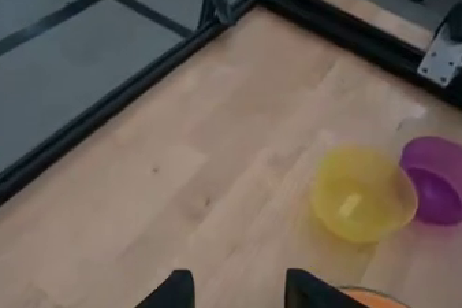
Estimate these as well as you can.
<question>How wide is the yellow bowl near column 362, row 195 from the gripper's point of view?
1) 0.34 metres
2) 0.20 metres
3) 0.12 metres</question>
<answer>3</answer>
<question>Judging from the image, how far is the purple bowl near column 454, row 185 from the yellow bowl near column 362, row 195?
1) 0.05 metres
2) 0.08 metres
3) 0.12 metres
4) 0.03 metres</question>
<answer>3</answer>
